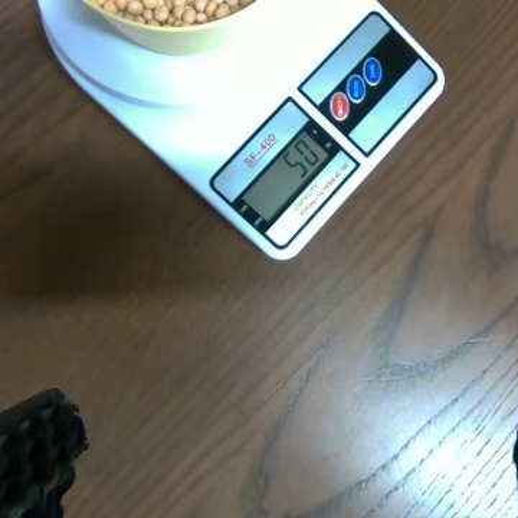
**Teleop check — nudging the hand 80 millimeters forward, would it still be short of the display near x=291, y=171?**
Yes

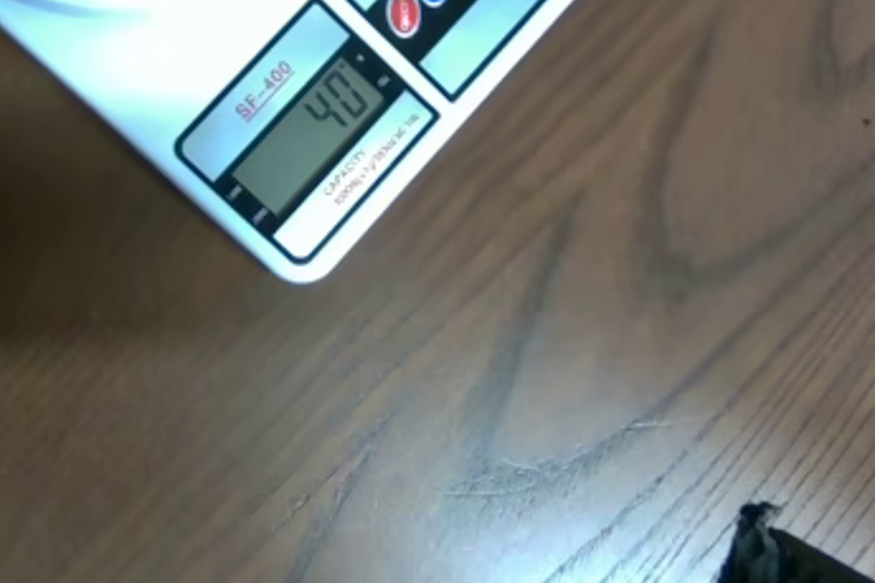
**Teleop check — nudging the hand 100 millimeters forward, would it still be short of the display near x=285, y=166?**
Yes

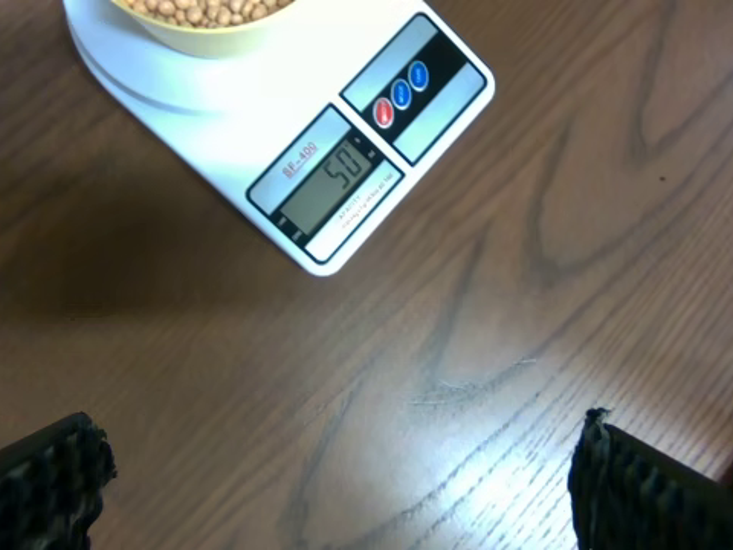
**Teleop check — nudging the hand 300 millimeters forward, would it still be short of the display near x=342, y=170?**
No

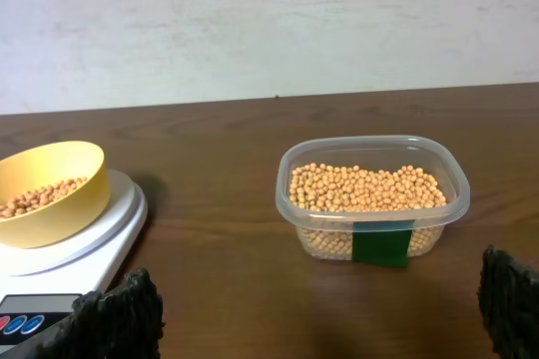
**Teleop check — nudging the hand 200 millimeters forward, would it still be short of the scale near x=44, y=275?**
No

